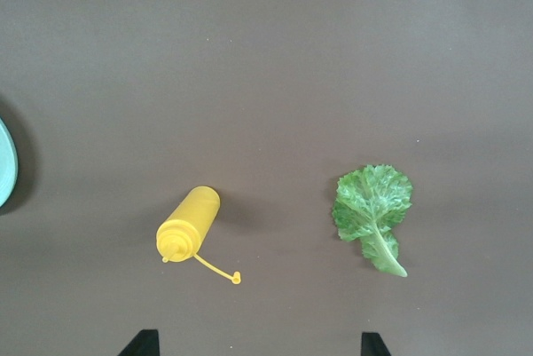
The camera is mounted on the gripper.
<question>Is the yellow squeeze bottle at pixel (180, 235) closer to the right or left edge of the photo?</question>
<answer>Left.</answer>
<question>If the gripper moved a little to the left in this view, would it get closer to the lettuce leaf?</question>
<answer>No.</answer>
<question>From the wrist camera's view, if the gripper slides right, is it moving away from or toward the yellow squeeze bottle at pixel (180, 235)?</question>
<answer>Away from.</answer>
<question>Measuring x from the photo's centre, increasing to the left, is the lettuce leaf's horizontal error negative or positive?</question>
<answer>Negative.</answer>
